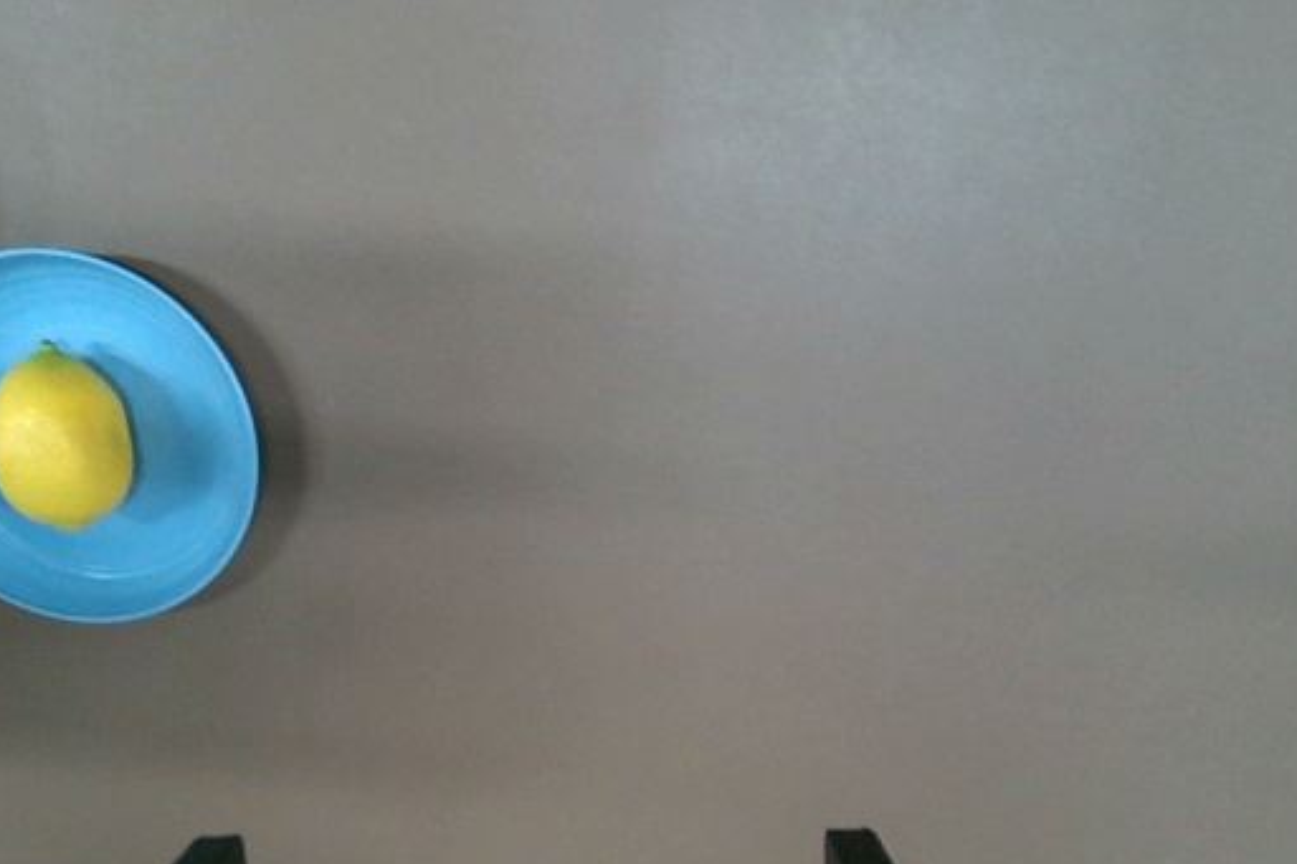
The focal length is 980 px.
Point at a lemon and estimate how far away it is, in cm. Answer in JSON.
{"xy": [56, 442], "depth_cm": 45.5}
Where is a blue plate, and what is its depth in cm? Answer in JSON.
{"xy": [196, 487], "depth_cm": 51.6}
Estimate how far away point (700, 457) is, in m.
0.515
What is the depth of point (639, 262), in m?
0.486
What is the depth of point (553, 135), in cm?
46.9
